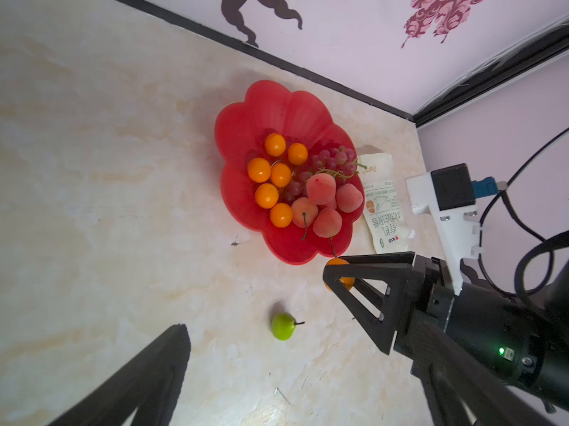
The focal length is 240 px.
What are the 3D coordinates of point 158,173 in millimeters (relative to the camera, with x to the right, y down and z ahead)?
(-146, -44, 287)

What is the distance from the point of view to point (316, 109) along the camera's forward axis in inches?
15.11

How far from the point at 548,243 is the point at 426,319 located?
3.79 inches

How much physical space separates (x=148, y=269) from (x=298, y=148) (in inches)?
9.68

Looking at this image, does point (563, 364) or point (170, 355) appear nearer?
point (170, 355)

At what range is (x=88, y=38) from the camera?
27.6 cm

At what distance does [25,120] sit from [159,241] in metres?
0.157

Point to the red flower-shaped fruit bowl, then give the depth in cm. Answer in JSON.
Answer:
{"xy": [250, 121], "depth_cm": 33.3}

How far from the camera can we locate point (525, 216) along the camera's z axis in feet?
1.715

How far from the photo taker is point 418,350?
0.301 ft

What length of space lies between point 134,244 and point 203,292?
0.088m

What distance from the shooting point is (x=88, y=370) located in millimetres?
228

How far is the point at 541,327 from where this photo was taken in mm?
153

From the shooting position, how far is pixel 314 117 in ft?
1.279

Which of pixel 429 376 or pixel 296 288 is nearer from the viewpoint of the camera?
pixel 429 376

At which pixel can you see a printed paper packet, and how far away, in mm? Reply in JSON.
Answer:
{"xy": [385, 206], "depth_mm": 497}

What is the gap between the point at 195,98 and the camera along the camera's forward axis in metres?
0.329

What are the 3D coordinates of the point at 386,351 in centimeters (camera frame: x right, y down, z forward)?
(8.0, 10.1, 18.6)

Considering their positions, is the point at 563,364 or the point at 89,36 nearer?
the point at 563,364
